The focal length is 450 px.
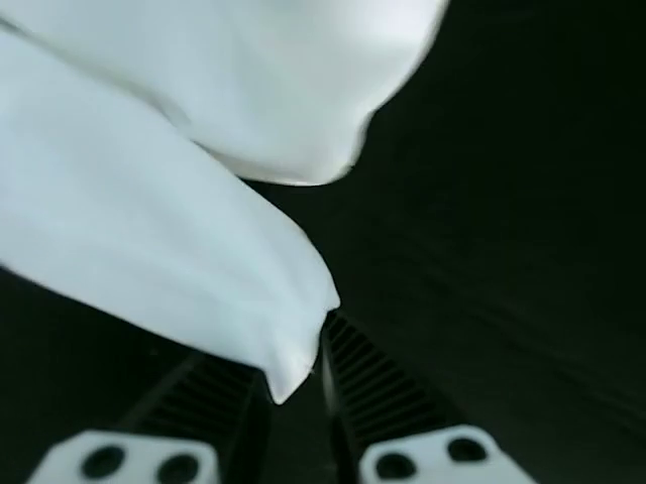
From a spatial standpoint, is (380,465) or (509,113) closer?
(380,465)

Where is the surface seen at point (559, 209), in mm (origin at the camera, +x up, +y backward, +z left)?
(13, -180, -89)

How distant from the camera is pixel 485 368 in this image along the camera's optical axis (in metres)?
0.20

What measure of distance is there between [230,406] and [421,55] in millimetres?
129

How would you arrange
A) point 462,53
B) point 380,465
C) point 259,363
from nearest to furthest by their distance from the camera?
point 380,465, point 259,363, point 462,53

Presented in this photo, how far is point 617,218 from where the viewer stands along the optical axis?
18.1cm

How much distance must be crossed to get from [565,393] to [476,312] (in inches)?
2.46

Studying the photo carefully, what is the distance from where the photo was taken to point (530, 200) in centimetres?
17.8

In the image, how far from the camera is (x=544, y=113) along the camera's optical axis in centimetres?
16.6

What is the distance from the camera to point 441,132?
16.8cm

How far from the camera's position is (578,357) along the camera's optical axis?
0.668 feet

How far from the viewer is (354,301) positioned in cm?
19.2

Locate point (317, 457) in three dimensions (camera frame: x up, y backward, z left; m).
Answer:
(-0.104, -0.220, 0.008)

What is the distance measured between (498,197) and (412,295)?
53 mm

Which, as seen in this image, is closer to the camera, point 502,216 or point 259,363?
point 259,363

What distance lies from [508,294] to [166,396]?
14.8 centimetres

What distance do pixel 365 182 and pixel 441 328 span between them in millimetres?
73

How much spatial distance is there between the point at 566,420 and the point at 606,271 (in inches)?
3.02

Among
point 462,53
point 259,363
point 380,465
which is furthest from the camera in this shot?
point 462,53

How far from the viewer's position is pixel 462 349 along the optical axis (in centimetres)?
20.1

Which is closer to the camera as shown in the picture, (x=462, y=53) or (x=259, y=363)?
(x=259, y=363)

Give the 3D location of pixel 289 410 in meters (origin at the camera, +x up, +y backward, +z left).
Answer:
(-0.078, -0.211, 0.021)

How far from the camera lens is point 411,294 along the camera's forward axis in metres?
0.19
